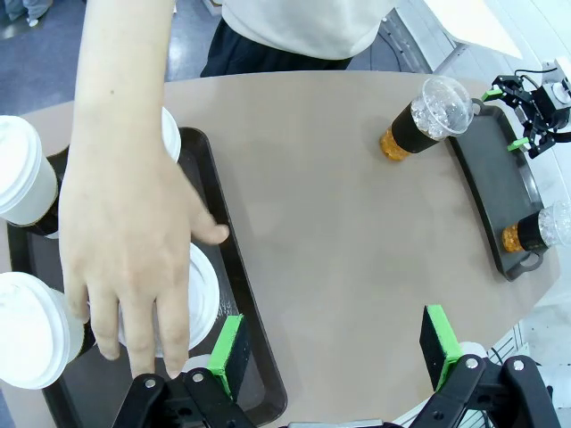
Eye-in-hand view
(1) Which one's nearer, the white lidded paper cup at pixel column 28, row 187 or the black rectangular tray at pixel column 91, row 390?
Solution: the white lidded paper cup
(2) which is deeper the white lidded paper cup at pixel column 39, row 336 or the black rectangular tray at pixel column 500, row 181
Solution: the black rectangular tray
